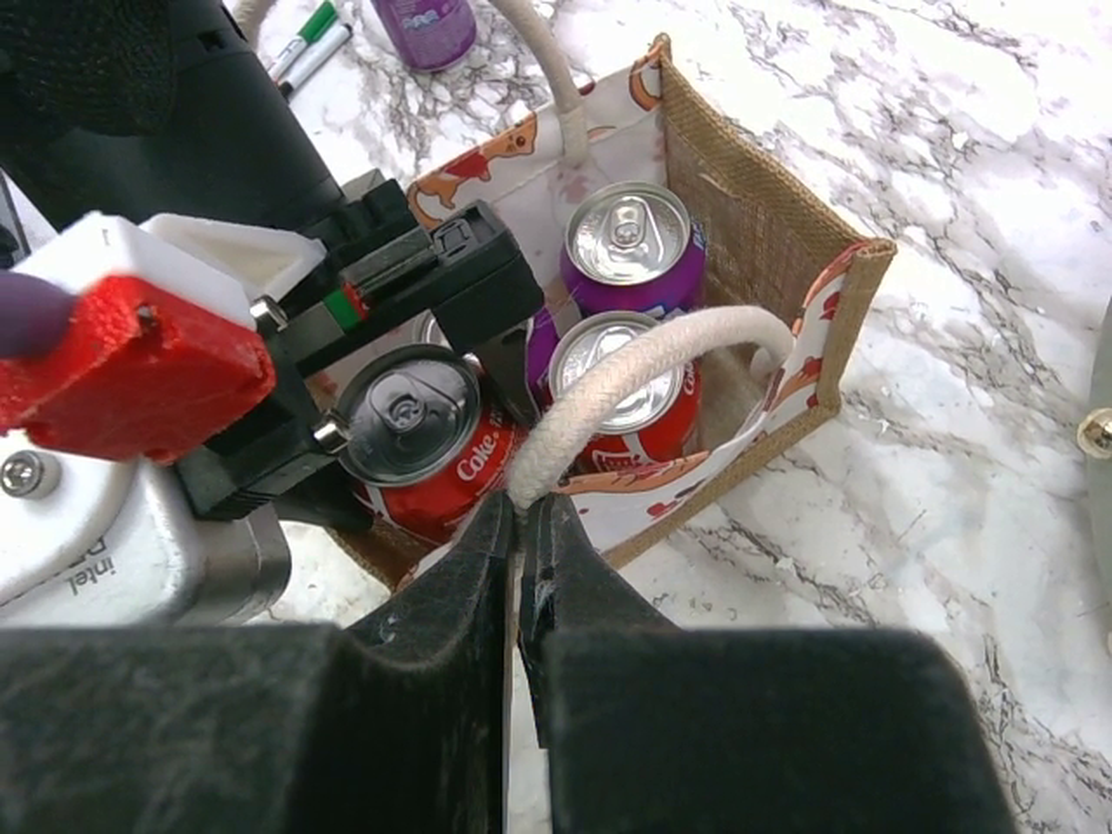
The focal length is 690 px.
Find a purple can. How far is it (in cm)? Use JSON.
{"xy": [430, 33], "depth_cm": 48.4}
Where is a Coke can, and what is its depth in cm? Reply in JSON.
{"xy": [435, 443], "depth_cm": 21.8}
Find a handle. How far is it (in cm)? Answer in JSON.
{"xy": [692, 334], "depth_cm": 14.8}
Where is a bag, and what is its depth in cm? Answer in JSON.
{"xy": [786, 256], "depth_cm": 28.4}
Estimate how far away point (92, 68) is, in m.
0.125
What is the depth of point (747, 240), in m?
0.304
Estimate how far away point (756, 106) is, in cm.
44.9
